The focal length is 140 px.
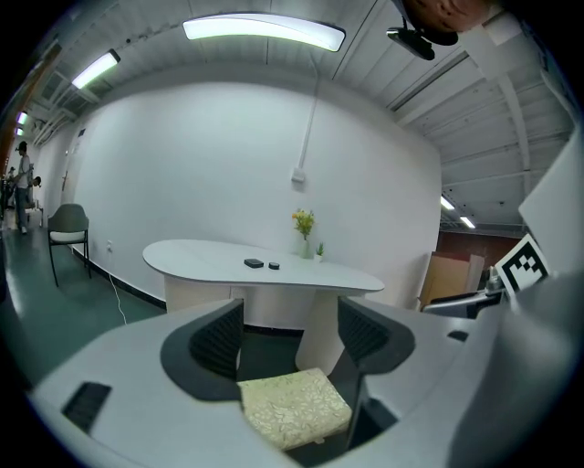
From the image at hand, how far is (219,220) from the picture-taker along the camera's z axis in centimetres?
89.4

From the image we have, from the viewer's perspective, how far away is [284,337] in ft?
3.410

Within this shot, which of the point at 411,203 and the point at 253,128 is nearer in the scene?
the point at 253,128

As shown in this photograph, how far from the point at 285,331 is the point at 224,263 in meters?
0.930

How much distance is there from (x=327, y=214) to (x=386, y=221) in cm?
59.5

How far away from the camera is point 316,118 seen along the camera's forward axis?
0.941 metres

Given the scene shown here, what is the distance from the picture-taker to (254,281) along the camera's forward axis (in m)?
0.422

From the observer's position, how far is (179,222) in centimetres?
84.5

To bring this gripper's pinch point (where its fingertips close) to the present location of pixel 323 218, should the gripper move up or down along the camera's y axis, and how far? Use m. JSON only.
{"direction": "up", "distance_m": 0.170}

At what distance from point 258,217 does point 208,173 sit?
495 millimetres

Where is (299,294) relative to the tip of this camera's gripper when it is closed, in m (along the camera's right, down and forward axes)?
(0.046, 0.432, 0.926)

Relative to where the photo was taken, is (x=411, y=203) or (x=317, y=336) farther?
(x=411, y=203)

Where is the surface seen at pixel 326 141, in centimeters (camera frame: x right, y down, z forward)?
(26.6, -74.1, 96.8)

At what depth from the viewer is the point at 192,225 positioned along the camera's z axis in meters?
0.863

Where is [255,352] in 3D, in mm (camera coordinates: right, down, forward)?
(-284, 889, 823)

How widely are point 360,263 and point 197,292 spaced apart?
1.139m

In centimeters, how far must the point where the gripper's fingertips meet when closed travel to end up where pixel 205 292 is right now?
45.3

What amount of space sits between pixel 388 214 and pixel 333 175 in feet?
2.046

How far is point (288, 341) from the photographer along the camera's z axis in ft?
3.310

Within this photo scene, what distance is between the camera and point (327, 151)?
975 millimetres

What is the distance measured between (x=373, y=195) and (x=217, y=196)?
123.7 cm

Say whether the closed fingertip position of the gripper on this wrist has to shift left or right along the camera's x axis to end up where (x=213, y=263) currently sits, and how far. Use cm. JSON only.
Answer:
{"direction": "left", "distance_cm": 31.2}

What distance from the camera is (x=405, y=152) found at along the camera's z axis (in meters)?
1.104

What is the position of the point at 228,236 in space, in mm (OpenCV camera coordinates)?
(-451, 19, 911)
